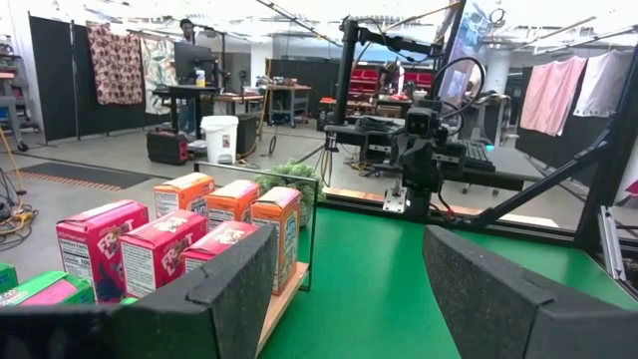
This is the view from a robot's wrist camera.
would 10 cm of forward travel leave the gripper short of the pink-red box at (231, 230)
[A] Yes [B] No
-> A
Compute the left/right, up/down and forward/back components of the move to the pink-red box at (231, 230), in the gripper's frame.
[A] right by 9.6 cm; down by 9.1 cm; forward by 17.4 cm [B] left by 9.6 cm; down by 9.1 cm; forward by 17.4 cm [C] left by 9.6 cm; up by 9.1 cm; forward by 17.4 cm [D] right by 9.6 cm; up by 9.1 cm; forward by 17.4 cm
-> B
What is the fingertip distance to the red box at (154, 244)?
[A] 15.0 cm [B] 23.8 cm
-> B
